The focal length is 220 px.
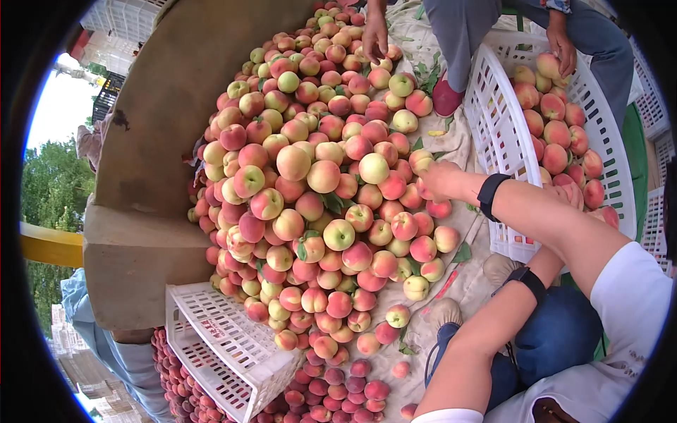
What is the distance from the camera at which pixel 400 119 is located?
1.890 ft

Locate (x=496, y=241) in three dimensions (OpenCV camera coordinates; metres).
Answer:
(0.398, 0.084, 0.497)

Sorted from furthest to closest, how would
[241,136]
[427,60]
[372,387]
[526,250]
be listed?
[427,60] > [372,387] > [241,136] > [526,250]

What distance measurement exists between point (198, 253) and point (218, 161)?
424mm

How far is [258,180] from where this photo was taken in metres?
0.418

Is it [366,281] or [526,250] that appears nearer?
[526,250]

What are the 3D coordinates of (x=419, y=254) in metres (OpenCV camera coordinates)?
(0.169, 0.107, 0.517)

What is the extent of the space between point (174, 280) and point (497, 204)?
92.8 centimetres

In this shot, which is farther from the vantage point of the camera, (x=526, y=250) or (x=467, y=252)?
(x=467, y=252)

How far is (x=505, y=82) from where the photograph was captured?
26.1 cm

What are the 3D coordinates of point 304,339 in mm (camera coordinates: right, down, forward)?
(-159, 438, 636)

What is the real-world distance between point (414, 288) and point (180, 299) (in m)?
0.767

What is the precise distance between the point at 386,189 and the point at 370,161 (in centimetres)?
8.4

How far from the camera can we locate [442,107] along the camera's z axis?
22.34 inches

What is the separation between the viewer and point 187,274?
612 mm

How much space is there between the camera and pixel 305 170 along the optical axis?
17.68 inches

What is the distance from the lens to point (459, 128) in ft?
1.799

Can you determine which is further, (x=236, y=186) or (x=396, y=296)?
(x=396, y=296)

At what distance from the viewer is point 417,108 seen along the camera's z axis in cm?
56.9

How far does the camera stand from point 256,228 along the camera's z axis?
0.448 meters

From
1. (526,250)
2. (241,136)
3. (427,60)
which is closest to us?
(526,250)

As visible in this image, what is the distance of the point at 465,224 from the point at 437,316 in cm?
27.2

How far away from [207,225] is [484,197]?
0.848 metres
